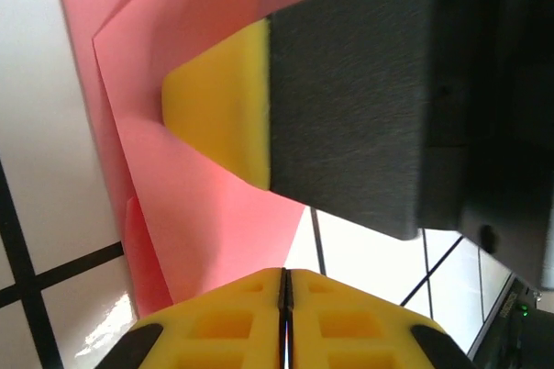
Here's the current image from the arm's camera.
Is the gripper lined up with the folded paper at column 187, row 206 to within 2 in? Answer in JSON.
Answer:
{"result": true}
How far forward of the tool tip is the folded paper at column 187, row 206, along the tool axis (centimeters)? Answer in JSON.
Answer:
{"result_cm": 2.4}
